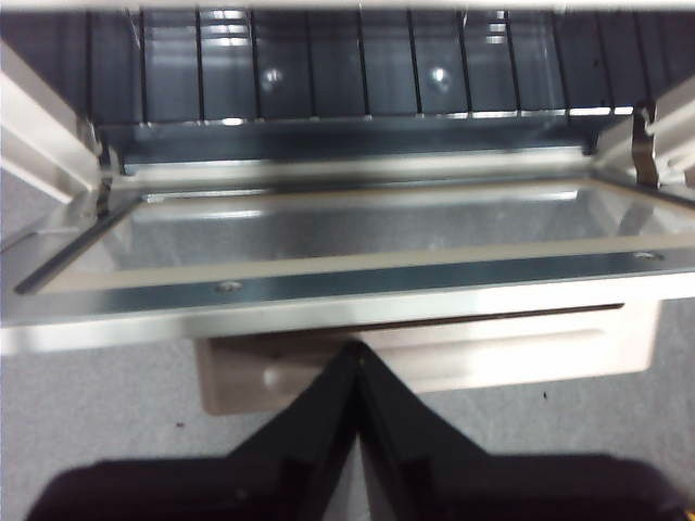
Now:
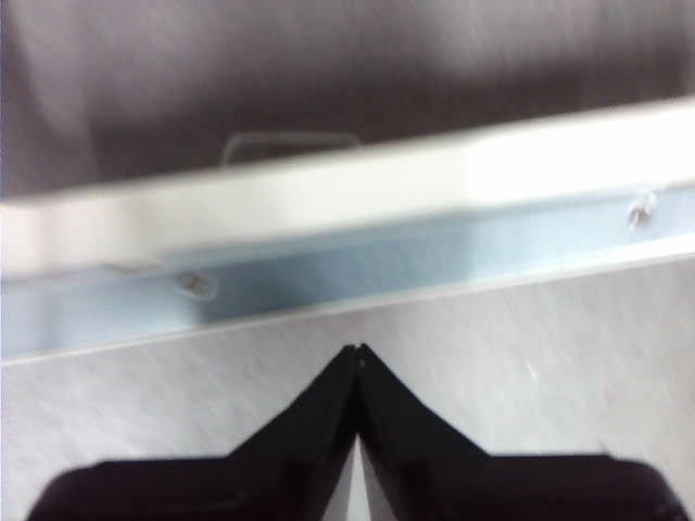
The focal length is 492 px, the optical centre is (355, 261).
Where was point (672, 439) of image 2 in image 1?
out of view
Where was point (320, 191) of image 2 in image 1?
hidden
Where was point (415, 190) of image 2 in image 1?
hidden
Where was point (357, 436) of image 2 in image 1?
on the gripper
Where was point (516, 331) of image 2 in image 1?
out of view
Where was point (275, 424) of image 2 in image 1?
on the gripper
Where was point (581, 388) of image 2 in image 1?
out of view
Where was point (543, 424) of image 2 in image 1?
out of view
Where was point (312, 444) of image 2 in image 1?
on the gripper
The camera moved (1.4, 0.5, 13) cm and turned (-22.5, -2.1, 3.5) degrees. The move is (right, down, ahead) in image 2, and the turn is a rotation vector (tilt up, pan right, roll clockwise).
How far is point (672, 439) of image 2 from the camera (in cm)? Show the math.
Same point in image 1: out of view, so can't triangulate
Estimated depth ~ 21.7 cm
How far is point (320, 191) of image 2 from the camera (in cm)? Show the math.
Same point in image 1: hidden, so can't triangulate
Estimated depth ~ 13.6 cm
